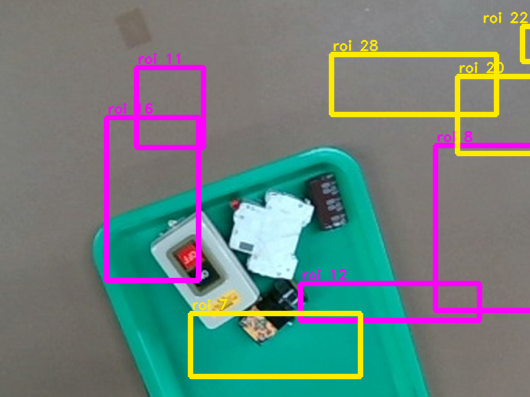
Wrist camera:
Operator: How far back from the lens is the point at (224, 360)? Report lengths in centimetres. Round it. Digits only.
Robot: 60
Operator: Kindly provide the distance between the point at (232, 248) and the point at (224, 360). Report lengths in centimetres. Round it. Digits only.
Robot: 13
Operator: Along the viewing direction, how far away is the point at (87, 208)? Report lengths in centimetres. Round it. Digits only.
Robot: 57
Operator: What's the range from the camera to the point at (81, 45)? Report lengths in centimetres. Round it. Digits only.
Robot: 55
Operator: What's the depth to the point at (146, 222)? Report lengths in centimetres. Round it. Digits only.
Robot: 56
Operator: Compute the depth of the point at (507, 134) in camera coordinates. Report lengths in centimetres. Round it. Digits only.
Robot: 59
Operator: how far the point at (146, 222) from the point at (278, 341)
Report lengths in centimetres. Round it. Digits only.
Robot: 18
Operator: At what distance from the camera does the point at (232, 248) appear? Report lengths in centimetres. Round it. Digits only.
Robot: 55
